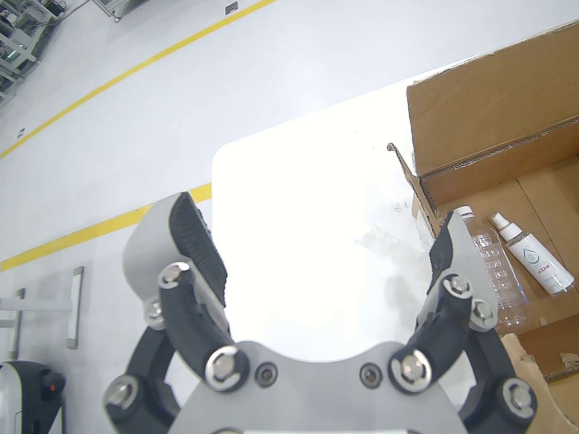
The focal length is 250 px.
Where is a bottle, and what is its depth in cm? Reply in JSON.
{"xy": [527, 249], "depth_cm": 34.7}
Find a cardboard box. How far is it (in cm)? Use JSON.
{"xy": [543, 130], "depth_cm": 27.4}
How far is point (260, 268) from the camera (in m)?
0.492
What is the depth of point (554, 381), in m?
0.201
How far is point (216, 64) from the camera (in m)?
1.740
